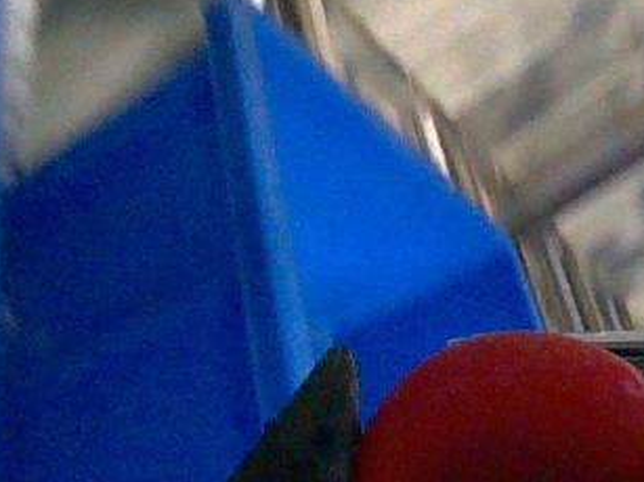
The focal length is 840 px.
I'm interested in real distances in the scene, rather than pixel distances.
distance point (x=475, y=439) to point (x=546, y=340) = 1.4 cm
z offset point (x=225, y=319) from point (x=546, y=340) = 24.1 cm
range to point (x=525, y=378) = 8.4 cm
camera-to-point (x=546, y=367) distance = 8.5 cm
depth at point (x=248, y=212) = 34.0 cm
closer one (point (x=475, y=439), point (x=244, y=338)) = Point (x=475, y=439)
